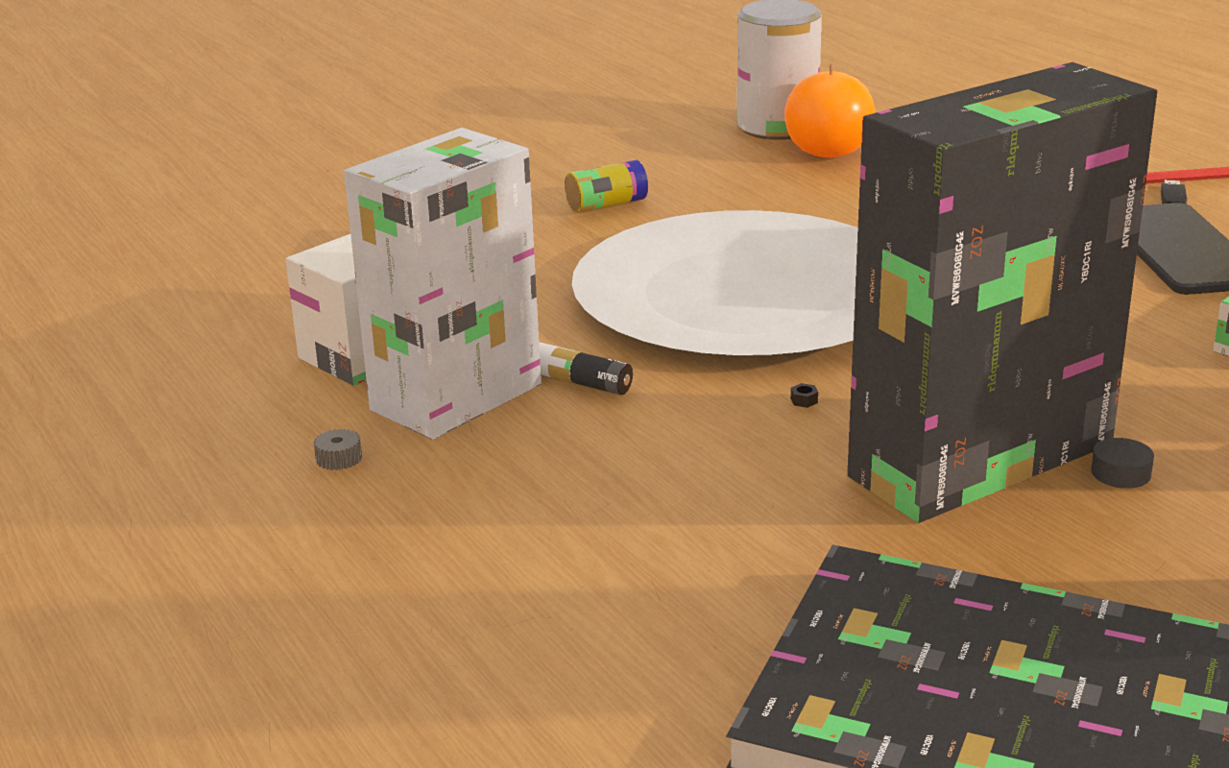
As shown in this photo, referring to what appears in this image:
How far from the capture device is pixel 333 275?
3.641 feet

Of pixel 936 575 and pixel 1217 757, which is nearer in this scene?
pixel 1217 757

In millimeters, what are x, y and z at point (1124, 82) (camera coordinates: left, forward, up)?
(-283, 946, 168)

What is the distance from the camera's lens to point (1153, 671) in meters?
0.81

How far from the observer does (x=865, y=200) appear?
92.7 centimetres

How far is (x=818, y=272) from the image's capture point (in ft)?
4.16

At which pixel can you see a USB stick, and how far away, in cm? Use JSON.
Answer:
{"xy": [1173, 192], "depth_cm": 137.5}

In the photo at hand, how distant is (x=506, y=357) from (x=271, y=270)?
0.30m

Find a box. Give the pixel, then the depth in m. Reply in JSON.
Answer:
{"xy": [994, 282], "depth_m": 0.923}

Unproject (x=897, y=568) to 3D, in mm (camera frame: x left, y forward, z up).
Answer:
(-148, 894, -97)

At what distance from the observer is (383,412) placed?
3.589 feet

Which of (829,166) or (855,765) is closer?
(855,765)

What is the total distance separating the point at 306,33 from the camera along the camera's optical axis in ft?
6.14

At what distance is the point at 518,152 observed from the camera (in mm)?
1046

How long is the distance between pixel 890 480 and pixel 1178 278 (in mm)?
376

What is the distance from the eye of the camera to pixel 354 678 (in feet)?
2.81

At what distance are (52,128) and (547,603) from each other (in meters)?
0.93

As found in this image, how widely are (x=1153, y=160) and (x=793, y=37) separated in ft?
1.07
